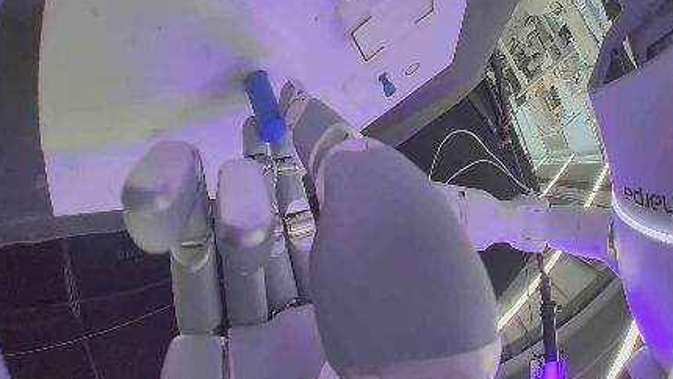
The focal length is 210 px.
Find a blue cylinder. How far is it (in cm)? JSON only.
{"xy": [262, 97], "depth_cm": 12.7}
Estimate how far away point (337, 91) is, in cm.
22.4
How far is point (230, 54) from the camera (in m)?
0.119
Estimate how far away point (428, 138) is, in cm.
73.3
